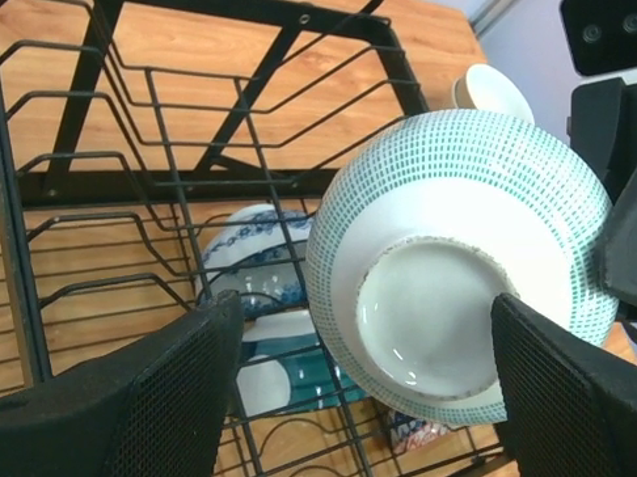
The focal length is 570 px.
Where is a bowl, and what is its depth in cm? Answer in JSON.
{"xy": [462, 211], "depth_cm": 15.3}
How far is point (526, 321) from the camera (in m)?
0.12
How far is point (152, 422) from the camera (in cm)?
9.1
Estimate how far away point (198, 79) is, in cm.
56.1
